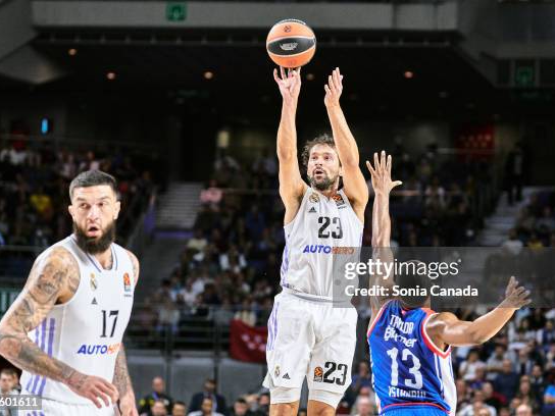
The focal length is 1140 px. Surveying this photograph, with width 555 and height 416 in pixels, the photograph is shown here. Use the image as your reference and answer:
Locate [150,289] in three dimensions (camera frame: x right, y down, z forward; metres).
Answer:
(-3.07, 1.96, 27.50)

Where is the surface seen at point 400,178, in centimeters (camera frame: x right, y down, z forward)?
(313, -74, 2896)

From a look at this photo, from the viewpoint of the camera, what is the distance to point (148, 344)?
77.8ft

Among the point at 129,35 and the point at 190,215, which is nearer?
the point at 129,35

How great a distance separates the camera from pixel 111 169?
29356 millimetres

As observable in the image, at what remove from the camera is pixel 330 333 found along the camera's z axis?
991 cm

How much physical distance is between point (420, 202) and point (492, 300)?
47.8 feet

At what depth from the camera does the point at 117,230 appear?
91.1 ft

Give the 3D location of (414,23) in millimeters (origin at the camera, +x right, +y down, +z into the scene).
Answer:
(3174, -4260, 26331)

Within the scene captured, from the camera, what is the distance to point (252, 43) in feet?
90.7

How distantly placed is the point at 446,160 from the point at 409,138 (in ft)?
30.1

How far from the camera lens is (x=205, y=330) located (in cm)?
2289

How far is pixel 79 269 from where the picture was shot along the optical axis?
279 inches

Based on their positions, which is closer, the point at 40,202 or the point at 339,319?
the point at 339,319

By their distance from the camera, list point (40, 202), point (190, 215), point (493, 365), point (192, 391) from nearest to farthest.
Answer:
point (493, 365), point (192, 391), point (40, 202), point (190, 215)

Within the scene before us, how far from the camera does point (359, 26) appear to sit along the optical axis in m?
26.5

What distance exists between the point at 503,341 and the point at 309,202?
9.77 m

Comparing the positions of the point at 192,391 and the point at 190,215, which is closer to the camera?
the point at 192,391

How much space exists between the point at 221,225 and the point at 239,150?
6320 millimetres

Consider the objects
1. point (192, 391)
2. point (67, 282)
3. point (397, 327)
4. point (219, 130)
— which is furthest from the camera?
point (219, 130)

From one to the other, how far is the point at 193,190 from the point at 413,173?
8.61 metres

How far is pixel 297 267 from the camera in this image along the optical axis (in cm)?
1001

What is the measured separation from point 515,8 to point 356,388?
15.2 metres
